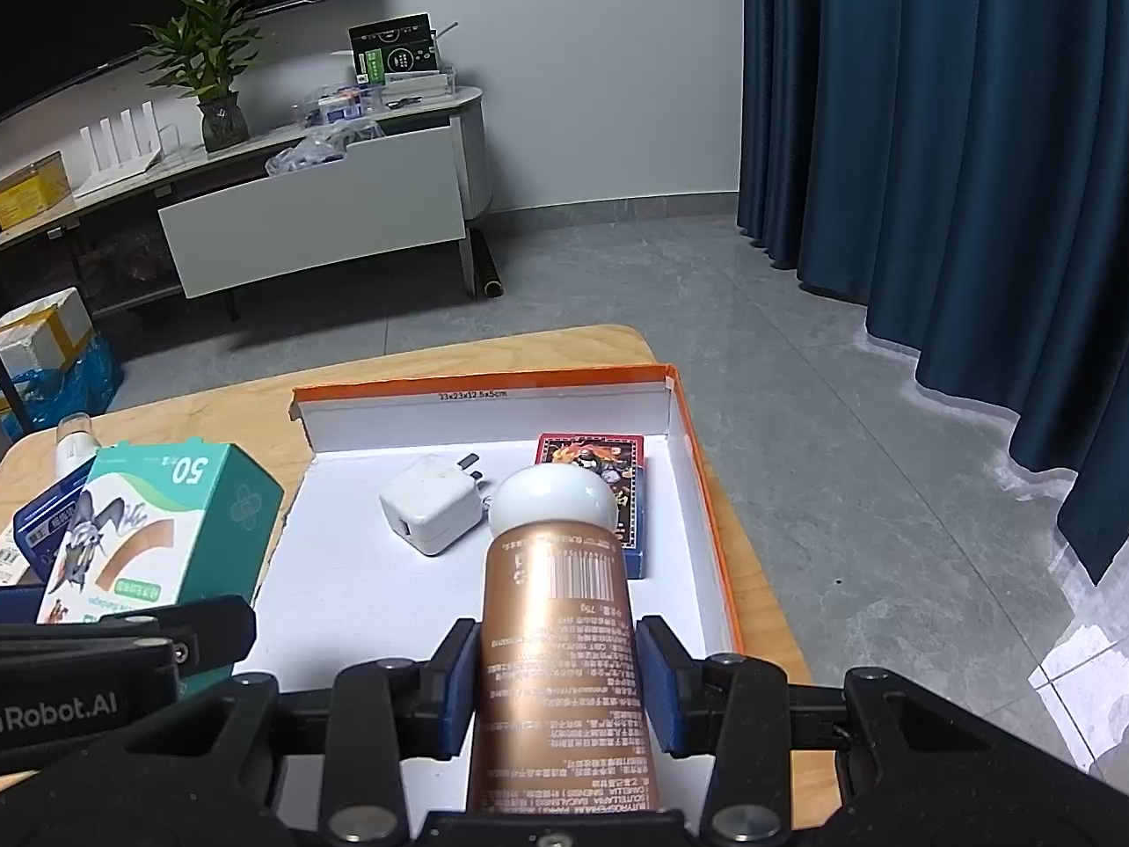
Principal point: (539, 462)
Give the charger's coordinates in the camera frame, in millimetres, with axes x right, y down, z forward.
(-61, 14, 319)

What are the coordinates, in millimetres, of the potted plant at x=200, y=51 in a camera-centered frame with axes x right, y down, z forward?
(-756, -907, 1032)

